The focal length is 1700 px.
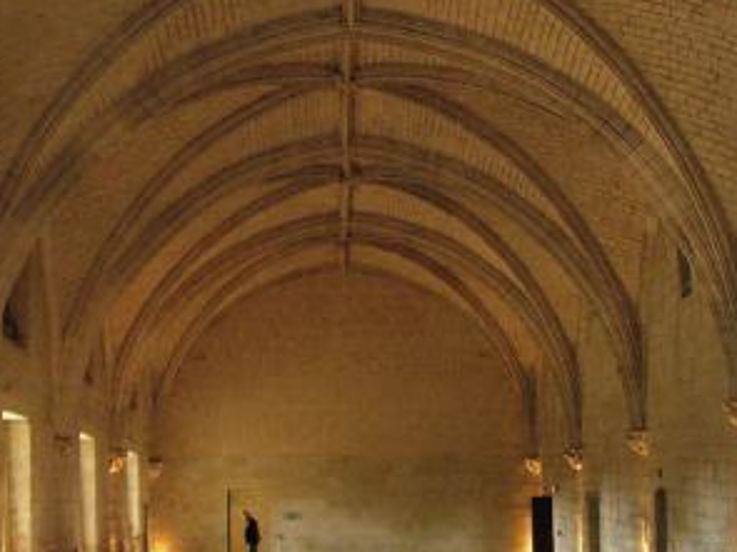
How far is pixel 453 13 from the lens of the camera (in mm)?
15807

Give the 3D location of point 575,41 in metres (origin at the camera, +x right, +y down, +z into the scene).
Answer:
(1.86, -2.11, 15.23)

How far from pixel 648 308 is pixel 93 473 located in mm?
8626

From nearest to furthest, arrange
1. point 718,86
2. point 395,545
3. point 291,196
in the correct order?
point 718,86
point 291,196
point 395,545

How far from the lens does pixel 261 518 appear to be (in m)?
31.0

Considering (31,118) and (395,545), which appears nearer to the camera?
(31,118)

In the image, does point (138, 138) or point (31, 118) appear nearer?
point (31, 118)

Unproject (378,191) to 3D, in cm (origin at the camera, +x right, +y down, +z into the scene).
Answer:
(15, -124, 2485)

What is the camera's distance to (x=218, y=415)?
3107 centimetres

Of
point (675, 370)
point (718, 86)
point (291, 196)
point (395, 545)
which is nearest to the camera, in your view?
point (718, 86)

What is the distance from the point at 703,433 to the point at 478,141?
4628 mm

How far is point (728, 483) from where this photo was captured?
647 inches

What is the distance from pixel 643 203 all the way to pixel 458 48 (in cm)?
415

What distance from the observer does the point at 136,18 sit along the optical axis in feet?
48.6

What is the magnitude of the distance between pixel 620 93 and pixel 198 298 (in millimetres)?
14442

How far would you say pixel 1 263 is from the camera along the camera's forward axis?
15.9 metres

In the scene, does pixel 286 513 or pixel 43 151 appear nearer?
pixel 43 151

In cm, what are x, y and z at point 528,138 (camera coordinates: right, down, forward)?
(181, -156, 1923)

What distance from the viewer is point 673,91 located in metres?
15.1

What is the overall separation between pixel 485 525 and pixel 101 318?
38.6ft

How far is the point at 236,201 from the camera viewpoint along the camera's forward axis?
79.9 ft

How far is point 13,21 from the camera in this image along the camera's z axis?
1413cm

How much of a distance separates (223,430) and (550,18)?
17284 millimetres
